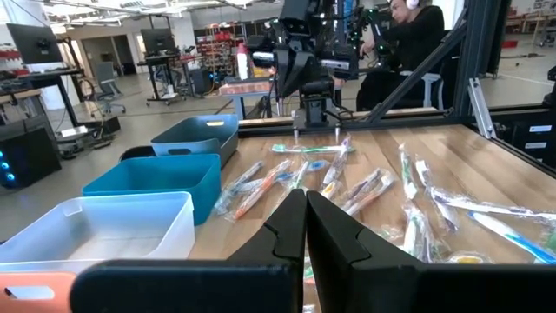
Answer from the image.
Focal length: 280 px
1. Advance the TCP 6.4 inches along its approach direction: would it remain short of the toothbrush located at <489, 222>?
Yes.
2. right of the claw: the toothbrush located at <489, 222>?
Yes.
